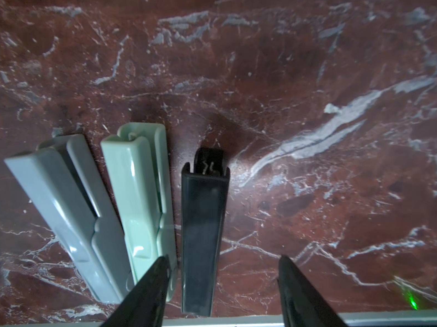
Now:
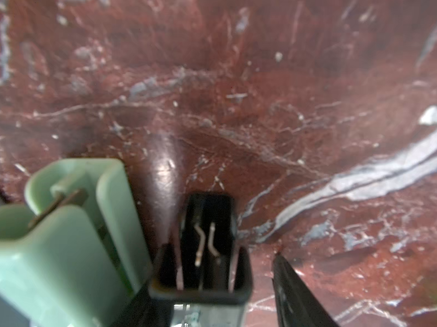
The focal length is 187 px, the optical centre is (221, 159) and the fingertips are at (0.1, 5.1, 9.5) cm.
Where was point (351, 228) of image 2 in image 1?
[297, 178]
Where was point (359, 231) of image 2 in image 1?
[302, 182]
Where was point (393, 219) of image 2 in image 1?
[321, 173]
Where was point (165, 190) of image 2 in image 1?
[186, 146]
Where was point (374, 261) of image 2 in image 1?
[314, 206]
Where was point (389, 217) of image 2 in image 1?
[318, 172]
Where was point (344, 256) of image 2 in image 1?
[295, 201]
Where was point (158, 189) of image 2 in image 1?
[182, 145]
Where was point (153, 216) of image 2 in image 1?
[176, 164]
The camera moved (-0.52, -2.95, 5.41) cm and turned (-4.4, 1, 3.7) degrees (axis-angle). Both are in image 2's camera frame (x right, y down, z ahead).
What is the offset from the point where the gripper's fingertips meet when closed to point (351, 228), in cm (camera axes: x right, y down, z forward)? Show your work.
In image 1: (297, 178)
Lens distortion: small
Without the rotation = (297, 178) rotated by (4.4, -1, -3.7) degrees = (294, 159)
Parallax in y = 159 − 228 = -69 px
Pixels from centre = 159 − 159 = 0 px
Depth = (focal length × move down − pixels from centre × move ahead) / parallax = (187 × (-2.95) − 0 × 5.41) / (-69) = (-551.65 − 0) / (-69) = -551.65 / (-69) = 8.0 cm
Right of the camera ≈ 5.6 cm
Down from the camera ≈ 2.7 cm
Offset = (right, down, depth) − fingertips = (5.6, 2.7, 8.0) − (0.1, 5.1, 9.5) = (5.5, -2.4, -1.5) cm
Would the fingertips close on that exact spot? no
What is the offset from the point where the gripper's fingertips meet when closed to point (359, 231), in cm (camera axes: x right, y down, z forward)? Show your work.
In image 1: (302, 182)
Lens distortion: small
Without the rotation = (302, 182) rotated by (4.4, -1, -3.7) degrees = (299, 162)
Parallax in y = 162 − 231 = -69 px
Pixels from centre = 162 − 159 = 3 px
Depth = (focal length × move down − pixels from centre × move ahead) / parallax = (187 × (-2.95) − 3 × 5.41) / (-69) = (-551.65 − 16.23) / (-69) = -567.88 / (-69) = 8.2 cm
Right of the camera ≈ 6.1 cm
Down from the camera ≈ 3.0 cm
Offset = (right, down, depth) − fingertips = (6.1, 3.0, 8.2) − (0.1, 5.1, 9.5) = (6.0, -2.1, -1.3) cm
Would the fingertips close on that exact spot? no
